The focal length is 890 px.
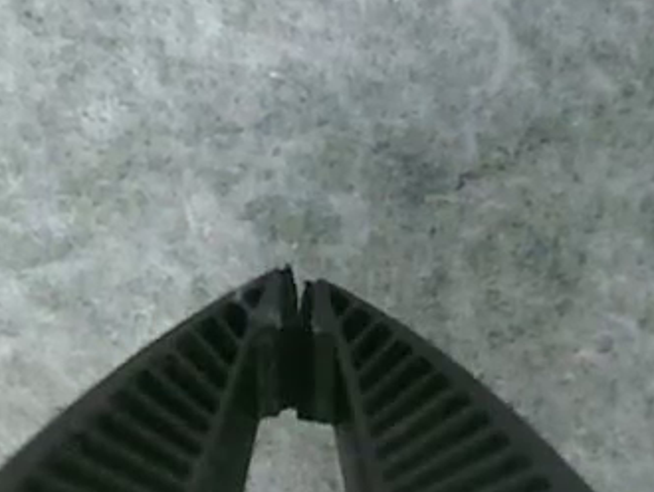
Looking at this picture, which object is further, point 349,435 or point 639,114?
point 639,114

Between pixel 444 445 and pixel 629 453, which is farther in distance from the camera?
pixel 629 453

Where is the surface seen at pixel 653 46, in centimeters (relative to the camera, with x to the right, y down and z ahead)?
(5.0, -3.1, 13.4)

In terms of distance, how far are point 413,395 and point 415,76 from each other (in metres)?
0.052

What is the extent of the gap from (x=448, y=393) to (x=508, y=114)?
0.165 feet

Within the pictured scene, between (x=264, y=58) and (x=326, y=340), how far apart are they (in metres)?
0.045

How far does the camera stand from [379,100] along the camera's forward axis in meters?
0.134

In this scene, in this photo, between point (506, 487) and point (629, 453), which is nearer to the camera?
point (506, 487)

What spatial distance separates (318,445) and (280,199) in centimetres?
3.8

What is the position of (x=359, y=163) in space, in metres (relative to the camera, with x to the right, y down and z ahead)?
(0.005, -0.013, 0.135)

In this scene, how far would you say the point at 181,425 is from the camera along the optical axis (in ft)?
0.325

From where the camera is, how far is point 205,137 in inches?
5.31

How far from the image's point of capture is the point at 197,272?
0.137m

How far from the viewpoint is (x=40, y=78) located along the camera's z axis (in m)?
0.134

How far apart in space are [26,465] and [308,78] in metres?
0.069

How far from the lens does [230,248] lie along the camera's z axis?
0.448 feet

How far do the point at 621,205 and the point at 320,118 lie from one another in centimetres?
4.9

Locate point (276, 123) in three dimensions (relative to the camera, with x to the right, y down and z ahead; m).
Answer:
(-0.008, -0.018, 0.135)

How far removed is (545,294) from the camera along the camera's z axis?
0.139 m

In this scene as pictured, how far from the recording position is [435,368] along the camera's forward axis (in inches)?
4.24

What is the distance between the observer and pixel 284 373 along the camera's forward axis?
0.117 meters
